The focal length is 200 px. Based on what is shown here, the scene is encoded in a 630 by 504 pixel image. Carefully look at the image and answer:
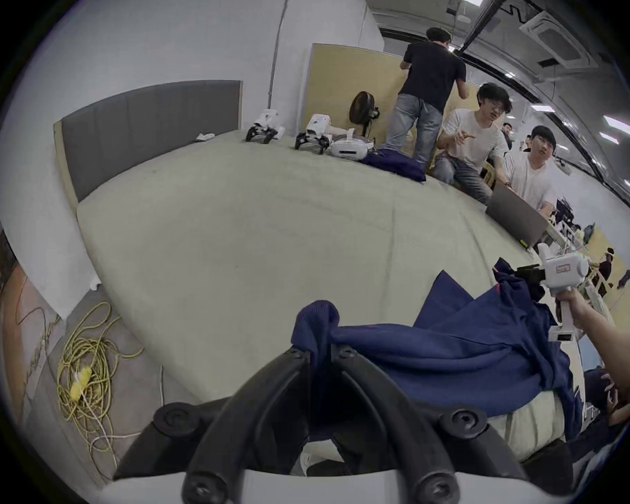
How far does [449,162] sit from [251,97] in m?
1.576

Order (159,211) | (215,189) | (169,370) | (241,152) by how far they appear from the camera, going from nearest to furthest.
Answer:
(169,370) < (159,211) < (215,189) < (241,152)

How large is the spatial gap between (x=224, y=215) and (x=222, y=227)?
0.045 m

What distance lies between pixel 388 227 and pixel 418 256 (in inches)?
3.86

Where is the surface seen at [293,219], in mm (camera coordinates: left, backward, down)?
(43, -391, -66)

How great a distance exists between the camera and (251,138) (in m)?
0.951

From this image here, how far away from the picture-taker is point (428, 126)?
1.098 m

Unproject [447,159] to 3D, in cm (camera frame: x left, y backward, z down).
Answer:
(-96.4, -112.4, -68.9)

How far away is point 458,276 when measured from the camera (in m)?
0.329

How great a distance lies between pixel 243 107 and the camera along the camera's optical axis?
3.815ft

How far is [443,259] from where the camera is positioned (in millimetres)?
362

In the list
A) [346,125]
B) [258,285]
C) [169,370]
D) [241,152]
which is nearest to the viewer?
[169,370]

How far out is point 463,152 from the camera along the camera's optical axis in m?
1.051

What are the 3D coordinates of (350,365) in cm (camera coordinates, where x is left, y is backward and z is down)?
(-1.6, -8.0, 5.3)

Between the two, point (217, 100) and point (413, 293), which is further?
point (217, 100)

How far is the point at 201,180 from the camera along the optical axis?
19.60 inches

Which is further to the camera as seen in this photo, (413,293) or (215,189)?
(215,189)

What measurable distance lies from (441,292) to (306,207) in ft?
1.066

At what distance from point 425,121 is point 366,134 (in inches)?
27.96

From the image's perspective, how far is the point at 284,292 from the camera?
26.0cm

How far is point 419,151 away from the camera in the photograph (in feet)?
4.032

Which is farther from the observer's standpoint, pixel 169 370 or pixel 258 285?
pixel 258 285

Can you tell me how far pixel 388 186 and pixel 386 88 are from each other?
1.613 m
